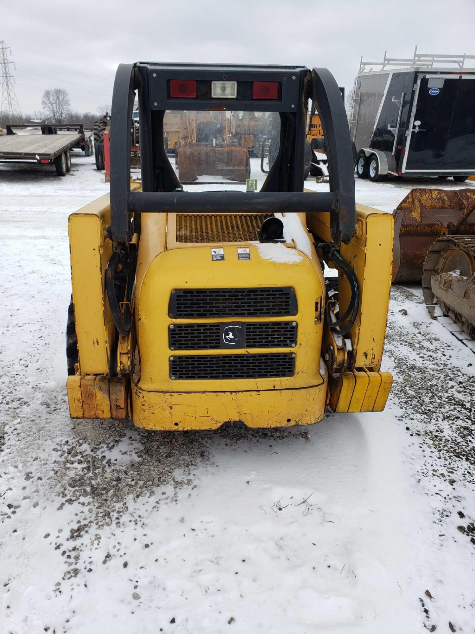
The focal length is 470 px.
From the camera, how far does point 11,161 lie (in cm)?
1303

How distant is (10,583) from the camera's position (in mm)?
2107

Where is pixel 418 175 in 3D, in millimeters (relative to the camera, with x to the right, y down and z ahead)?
(5205, -4083, 13516)

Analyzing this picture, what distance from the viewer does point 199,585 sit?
2119 mm

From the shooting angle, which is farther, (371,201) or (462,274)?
(371,201)

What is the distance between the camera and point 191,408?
2.67 meters

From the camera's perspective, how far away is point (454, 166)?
1338cm

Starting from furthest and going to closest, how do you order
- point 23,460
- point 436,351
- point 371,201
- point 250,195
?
point 371,201 → point 436,351 → point 23,460 → point 250,195

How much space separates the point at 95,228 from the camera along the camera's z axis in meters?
2.37

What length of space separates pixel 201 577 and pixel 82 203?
9.52 m

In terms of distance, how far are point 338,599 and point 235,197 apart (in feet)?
6.20

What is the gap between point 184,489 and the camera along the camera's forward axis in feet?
8.77

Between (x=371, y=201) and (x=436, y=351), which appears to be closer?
(x=436, y=351)

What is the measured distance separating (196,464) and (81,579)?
0.92 m

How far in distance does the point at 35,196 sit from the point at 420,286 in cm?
907

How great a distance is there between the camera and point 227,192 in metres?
2.36

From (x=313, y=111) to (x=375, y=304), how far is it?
2068 millimetres

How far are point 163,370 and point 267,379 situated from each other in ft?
1.95

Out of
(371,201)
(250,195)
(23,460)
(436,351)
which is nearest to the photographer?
(250,195)

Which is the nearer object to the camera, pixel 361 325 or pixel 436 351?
pixel 361 325

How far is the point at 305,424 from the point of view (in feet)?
9.41

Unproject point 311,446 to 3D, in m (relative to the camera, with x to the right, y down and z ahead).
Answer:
(0.48, 0.84, 3.07)

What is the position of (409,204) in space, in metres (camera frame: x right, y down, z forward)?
(2.08, -1.36, 5.66)
